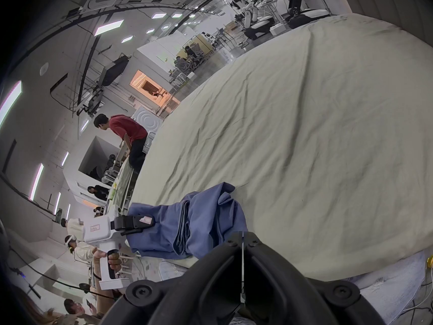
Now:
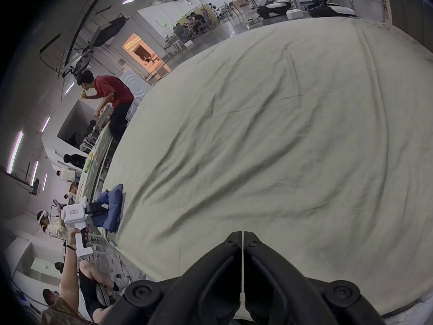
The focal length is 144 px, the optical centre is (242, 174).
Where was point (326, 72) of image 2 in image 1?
[266, 92]
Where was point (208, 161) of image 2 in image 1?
[193, 172]
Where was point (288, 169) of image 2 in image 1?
[230, 167]
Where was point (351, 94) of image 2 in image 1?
[278, 104]
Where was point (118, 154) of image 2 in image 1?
[139, 180]
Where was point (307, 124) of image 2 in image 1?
[244, 137]
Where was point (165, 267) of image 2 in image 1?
hidden
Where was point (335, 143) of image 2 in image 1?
[257, 144]
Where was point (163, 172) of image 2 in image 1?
[170, 184]
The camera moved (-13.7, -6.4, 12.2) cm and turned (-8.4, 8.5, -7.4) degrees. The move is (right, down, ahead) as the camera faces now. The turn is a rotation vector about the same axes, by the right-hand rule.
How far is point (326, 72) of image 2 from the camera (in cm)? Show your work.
Same point in image 1: (266, 92)
Lens distortion: too large to triangulate
Depth by eye ≈ 23.2 cm
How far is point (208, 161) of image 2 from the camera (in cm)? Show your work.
Same point in image 1: (193, 172)
Lens distortion: small
With the camera's turn undone = (193, 172) rotated by (8.4, -8.5, 7.4) degrees = (169, 142)
Parallax in x = 169 - 208 = -39 px
Pixels from centre = 169 - 242 = -73 px
Depth = (focal length · move right - pixels from centre · move ahead) / parallax = (144 · (-13.7) - (-73) · 12.2) / (-39) = (-1972.8 - (-890.6)) / (-39) = -1082.2 / (-39) = 27.7 cm
